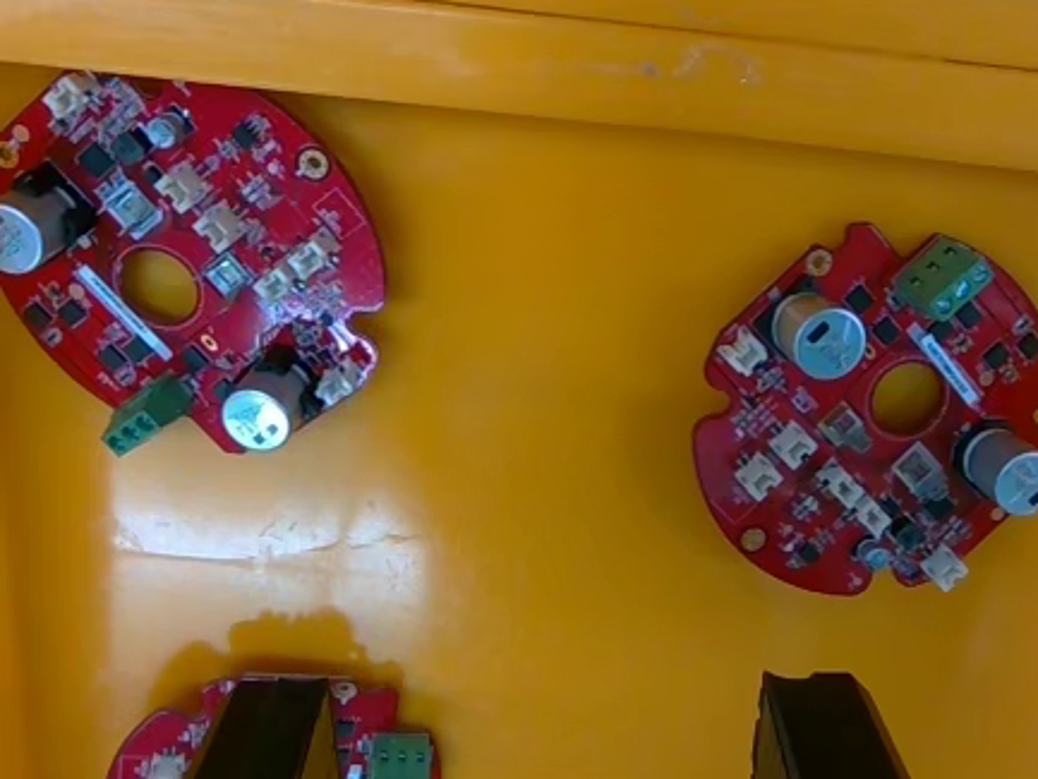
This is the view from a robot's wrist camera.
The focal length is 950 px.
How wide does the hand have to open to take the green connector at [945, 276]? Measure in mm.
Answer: 18mm
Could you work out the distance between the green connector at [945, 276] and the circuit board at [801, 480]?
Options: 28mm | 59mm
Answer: 59mm
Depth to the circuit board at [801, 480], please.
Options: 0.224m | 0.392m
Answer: 0.224m
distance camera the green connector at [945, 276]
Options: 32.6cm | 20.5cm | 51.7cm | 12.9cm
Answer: 20.5cm
